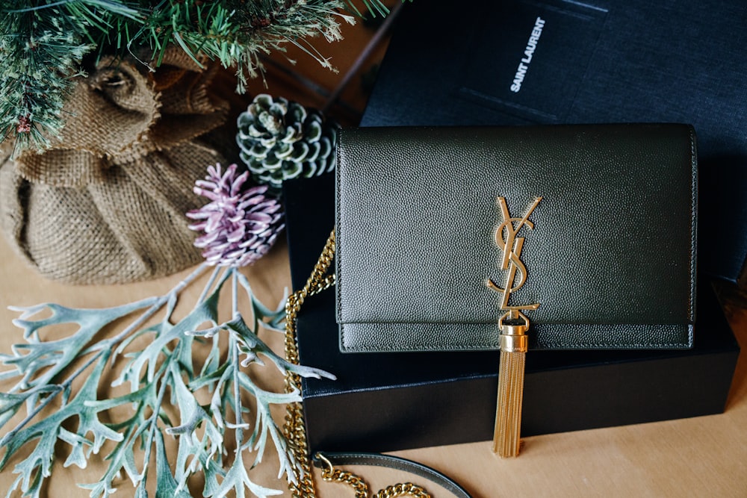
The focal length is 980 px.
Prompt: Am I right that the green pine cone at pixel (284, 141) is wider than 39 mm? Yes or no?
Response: Yes

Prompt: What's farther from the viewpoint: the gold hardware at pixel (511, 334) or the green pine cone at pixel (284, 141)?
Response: green pine cone

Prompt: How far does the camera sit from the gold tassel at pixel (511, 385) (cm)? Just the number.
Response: 59.5

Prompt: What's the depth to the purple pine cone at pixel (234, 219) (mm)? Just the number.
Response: 682

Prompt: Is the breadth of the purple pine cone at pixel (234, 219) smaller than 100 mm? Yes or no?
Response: Yes

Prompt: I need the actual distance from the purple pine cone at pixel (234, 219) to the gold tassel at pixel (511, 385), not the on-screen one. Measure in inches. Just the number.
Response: 8.8

